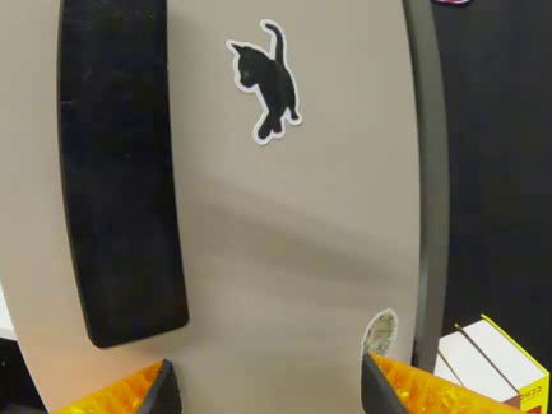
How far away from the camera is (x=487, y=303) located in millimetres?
720

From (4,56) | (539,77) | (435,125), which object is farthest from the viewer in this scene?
(539,77)

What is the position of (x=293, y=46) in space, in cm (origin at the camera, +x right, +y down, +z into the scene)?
(0.9, -8.6, 18.0)

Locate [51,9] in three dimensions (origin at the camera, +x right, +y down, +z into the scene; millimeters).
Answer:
(-70, -69, 100)

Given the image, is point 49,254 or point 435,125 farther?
point 435,125

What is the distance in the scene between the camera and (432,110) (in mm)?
268

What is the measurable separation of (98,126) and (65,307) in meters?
0.068

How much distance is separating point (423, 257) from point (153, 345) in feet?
0.689

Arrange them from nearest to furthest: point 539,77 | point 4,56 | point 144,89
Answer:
point 4,56
point 144,89
point 539,77

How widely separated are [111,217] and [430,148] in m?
0.226

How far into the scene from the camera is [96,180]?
11.5cm

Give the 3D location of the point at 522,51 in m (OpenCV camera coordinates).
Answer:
(0.501, -0.339, 0.657)

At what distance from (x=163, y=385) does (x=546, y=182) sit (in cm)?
80.9

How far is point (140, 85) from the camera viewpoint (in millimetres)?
121

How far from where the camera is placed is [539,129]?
2.209ft

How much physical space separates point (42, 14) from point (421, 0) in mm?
259

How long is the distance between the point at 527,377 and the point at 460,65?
60.9 cm

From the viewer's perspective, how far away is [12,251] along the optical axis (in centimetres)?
10.4

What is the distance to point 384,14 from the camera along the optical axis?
0.761 feet

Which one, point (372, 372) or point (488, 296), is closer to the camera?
point (372, 372)

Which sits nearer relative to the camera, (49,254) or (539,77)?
(49,254)

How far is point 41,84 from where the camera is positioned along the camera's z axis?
0.104m

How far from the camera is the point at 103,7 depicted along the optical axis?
0.107m
